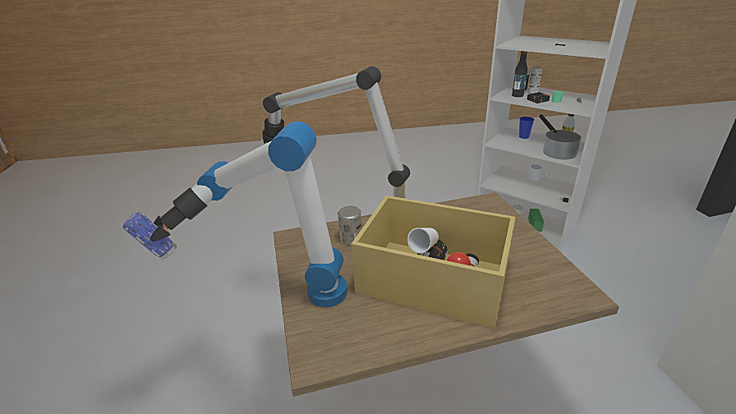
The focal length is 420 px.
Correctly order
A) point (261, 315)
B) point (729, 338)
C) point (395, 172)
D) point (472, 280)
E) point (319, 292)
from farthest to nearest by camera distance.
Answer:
1. point (261, 315)
2. point (729, 338)
3. point (395, 172)
4. point (319, 292)
5. point (472, 280)

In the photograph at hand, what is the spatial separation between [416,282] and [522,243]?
456 mm

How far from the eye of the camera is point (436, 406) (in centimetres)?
158.4

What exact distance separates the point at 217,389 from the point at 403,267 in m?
1.117

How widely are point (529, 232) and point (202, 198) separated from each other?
102.3 cm

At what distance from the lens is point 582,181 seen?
221.8 cm

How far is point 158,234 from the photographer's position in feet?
3.710

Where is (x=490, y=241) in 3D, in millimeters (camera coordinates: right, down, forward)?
(355, 101, 1202)

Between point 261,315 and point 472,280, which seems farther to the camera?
point 261,315

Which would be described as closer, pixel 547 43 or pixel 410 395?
pixel 410 395

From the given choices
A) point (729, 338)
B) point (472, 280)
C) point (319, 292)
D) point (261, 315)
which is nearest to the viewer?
point (472, 280)

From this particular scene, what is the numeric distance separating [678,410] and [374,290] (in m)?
1.302

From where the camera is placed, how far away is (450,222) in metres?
1.221

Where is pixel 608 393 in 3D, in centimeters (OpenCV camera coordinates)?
(92.3, 71.5, 159.9)

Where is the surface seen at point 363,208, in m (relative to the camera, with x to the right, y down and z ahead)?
(-0.031, 0.008, 2.819)

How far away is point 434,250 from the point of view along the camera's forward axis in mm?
1177

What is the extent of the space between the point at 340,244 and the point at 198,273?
4.288 ft

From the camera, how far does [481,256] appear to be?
1241 millimetres

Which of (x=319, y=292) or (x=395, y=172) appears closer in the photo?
(x=319, y=292)

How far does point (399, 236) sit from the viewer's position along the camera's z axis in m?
1.322

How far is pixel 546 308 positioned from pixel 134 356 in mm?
1733

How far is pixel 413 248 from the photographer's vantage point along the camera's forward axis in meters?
1.145

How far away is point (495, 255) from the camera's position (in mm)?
1219
